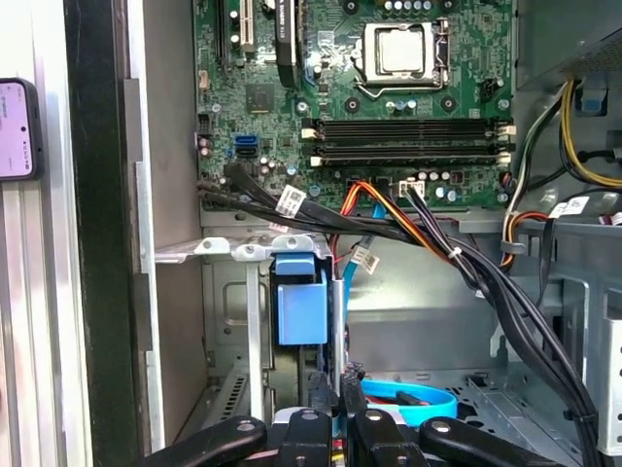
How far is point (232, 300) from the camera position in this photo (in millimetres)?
321

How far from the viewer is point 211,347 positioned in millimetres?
321

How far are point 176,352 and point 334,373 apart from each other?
11.5 centimetres

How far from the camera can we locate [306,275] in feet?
0.554

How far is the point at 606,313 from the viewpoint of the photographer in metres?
0.209

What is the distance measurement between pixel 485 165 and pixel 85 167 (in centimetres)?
27.6

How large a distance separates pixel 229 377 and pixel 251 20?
27.4cm

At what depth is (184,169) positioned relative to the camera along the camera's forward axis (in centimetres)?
26.3

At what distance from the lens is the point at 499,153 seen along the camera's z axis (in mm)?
286

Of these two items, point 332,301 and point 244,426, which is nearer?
point 244,426

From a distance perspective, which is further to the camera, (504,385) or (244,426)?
(504,385)

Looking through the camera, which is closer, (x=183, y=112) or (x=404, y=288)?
(x=183, y=112)

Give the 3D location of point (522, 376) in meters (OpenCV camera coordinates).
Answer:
(0.165, 0.108, 0.297)

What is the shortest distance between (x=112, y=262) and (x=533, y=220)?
0.880 feet

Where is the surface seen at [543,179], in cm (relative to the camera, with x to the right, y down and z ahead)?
(19.0, -4.8, 31.1)

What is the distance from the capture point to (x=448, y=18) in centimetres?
29.4

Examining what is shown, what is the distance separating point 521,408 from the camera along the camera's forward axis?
28.4 cm

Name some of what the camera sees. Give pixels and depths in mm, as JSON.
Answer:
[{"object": "drive cage", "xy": [292, 292], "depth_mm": 166}]
